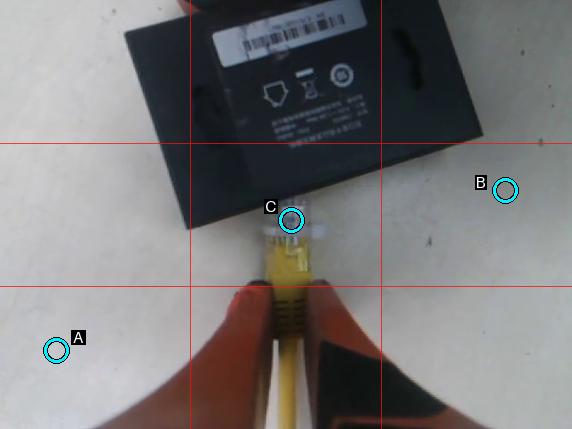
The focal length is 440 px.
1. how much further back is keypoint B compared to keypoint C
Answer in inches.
0.8 inches
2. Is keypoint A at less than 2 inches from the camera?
No
